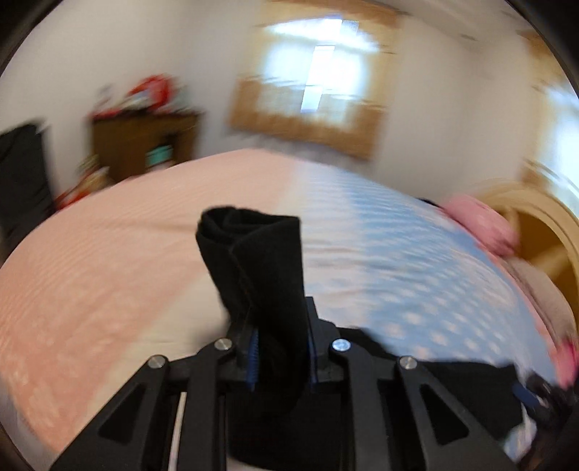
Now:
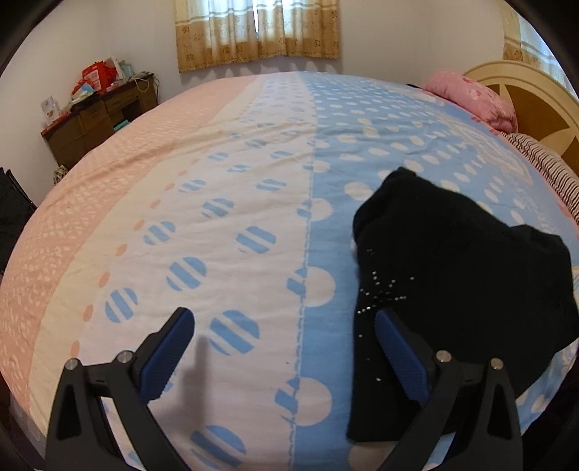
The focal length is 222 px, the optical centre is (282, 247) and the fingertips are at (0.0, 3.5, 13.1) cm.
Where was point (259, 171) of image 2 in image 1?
[322, 298]
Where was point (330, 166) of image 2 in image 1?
[376, 305]
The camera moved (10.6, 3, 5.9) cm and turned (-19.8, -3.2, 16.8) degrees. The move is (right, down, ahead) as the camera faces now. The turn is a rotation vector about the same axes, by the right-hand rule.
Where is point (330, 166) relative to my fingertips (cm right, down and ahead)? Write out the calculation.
Same point in image 1: (376, 305)
Lens distortion: too large to triangulate
Depth ≈ 24.4 cm
Right of the camera ≈ 5.7 cm
Down from the camera ≈ -9.5 cm
Offset = (right, down, depth) − fingertips = (5.7, -9.5, 24.4) − (0.0, 3.5, 13.1) = (5.7, -13.0, 11.3) cm
Would the fingertips close on that exact spot? no
